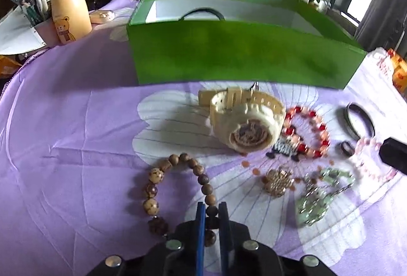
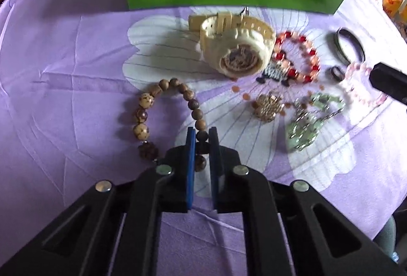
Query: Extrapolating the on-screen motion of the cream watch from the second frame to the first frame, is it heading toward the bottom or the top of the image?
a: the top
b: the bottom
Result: b: the bottom
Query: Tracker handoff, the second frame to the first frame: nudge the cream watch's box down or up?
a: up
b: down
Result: b: down
